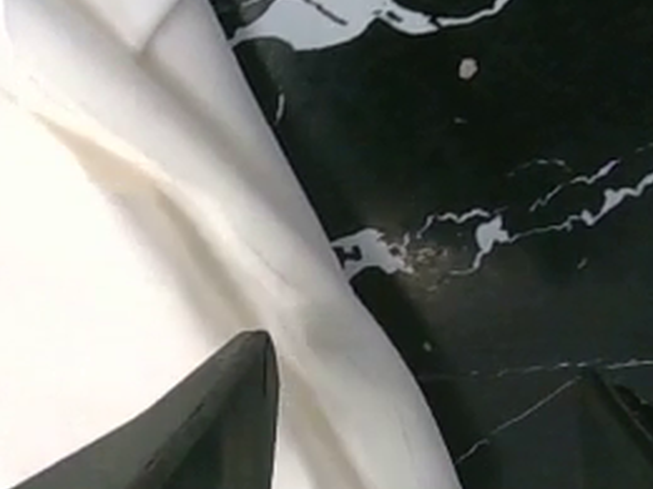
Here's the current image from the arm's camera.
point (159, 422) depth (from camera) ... 11.4 centimeters
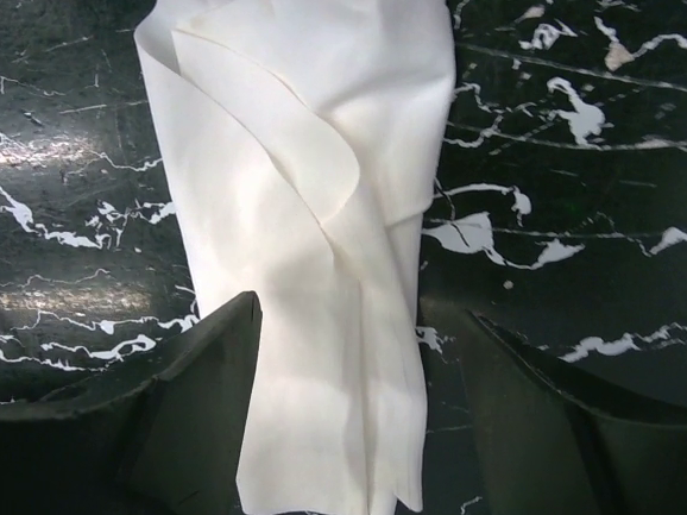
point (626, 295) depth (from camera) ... 14.9 centimeters
